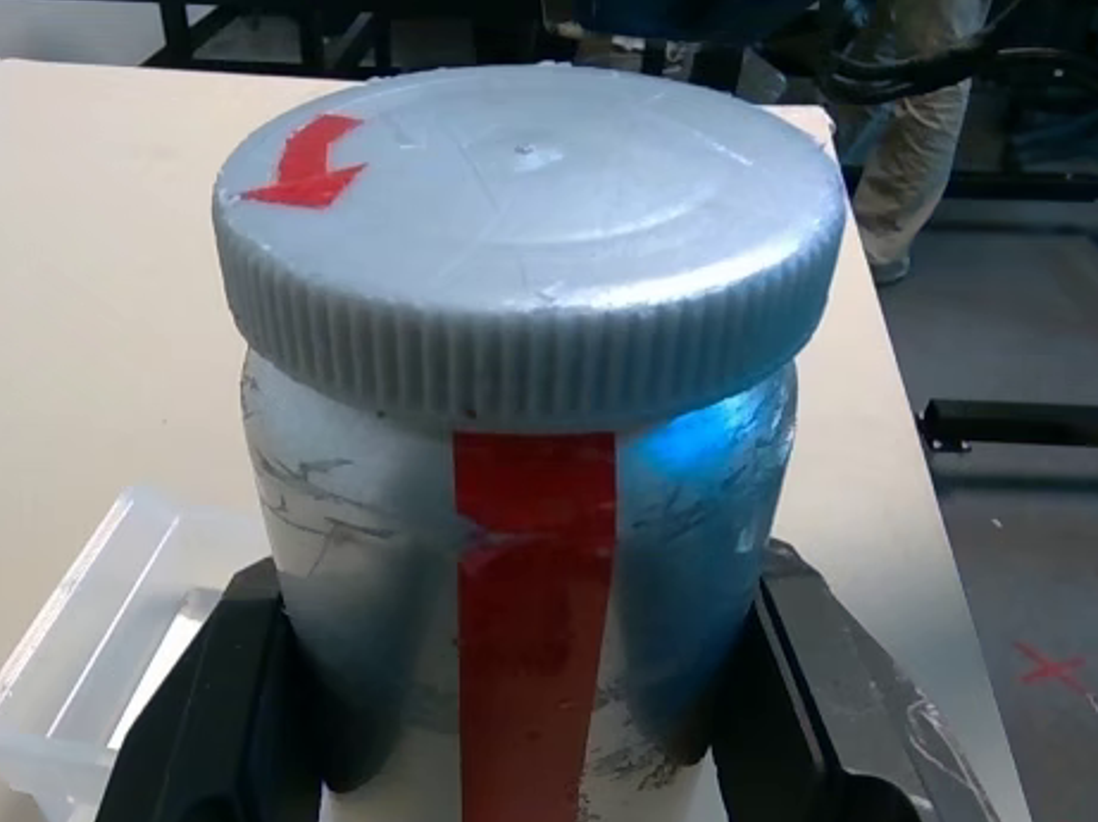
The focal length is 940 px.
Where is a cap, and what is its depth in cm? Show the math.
Pixel: (551, 248)
Endpoints: (220, 247), (837, 247)
Apparent size = 837 - 220 = 617 px
Physical size ≈ 4.7 cm
Depth = focal length × physical size / apparent size = 940 × 4.7 / 617 = 7.2 cm
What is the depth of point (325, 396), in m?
0.07
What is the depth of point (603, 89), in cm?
9.3
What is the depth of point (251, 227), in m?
0.07
